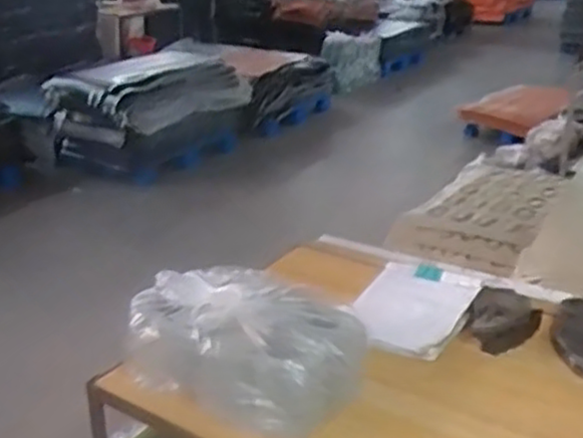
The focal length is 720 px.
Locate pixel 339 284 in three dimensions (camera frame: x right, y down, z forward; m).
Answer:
(0.106, 0.144, 1.592)

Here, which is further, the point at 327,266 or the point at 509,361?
the point at 327,266

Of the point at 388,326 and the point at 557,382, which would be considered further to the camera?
the point at 388,326

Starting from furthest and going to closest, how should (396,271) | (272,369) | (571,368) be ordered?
(396,271) → (571,368) → (272,369)

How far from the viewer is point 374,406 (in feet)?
3.647

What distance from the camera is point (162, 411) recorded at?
3.848ft

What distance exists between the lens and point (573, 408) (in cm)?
112.8

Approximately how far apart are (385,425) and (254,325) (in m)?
0.246

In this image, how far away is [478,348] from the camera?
1.260m

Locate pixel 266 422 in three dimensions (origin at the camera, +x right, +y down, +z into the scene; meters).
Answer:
(-0.037, 0.299, 1.065)

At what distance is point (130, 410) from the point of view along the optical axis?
1.220 m

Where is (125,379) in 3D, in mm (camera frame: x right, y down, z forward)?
(-278, 268, 1210)

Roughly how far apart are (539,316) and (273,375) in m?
0.530

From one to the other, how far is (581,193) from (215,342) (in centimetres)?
139.3

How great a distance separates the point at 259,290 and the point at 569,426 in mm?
518

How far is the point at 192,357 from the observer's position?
1096 millimetres

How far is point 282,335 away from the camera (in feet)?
3.648

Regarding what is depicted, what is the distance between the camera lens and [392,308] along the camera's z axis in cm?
135.3

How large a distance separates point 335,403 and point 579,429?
14.38 inches

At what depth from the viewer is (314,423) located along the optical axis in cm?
108.1

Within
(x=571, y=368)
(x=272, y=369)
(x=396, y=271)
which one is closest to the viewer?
(x=272, y=369)

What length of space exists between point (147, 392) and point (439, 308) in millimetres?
554

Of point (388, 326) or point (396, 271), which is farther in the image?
point (396, 271)
